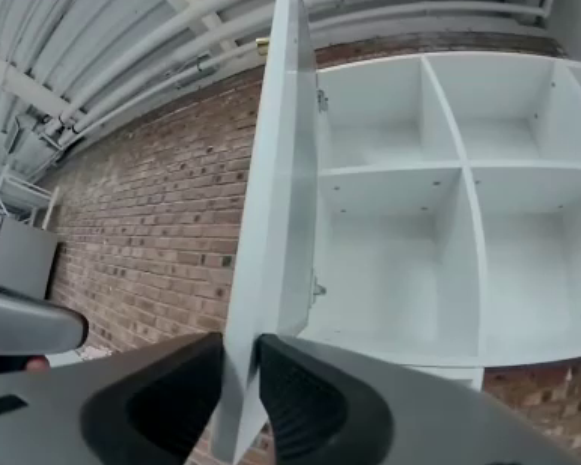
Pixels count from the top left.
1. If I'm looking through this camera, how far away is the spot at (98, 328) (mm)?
about 917 mm
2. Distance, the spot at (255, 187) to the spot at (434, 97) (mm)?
about 538 mm
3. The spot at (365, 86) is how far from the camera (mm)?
about 555 mm
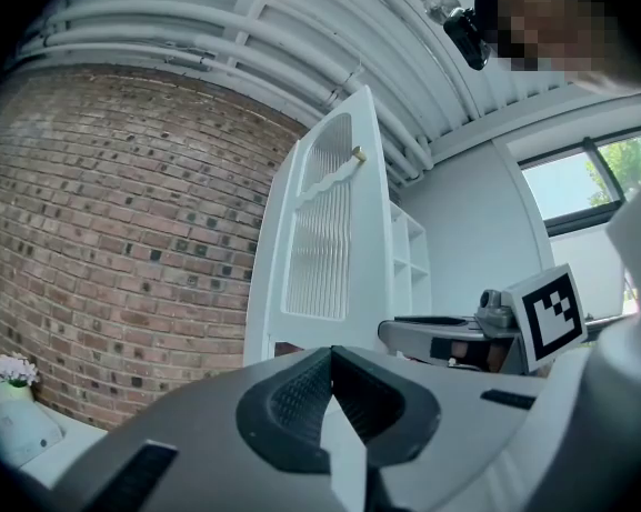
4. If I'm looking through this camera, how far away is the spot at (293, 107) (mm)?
about 928 mm
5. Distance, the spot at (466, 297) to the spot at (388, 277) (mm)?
about 1242 mm
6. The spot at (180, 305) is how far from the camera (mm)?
about 485 mm
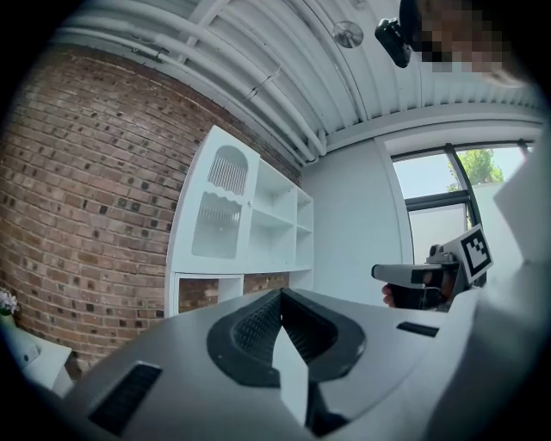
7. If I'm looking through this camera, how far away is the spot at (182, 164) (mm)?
about 642 mm
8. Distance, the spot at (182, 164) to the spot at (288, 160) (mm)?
about 1280 mm
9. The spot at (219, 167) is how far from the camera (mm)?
about 509 mm
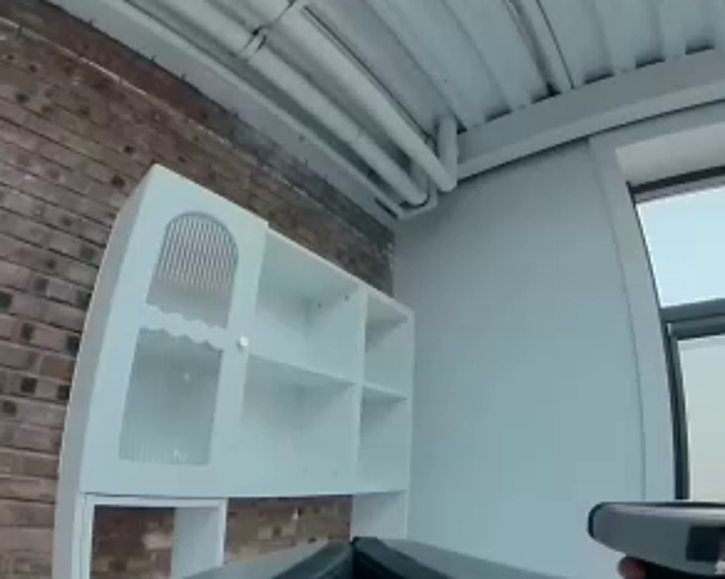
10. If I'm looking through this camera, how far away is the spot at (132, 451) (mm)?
about 546 mm
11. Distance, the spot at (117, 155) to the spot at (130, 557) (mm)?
about 1093 mm
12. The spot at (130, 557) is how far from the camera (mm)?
about 681 mm
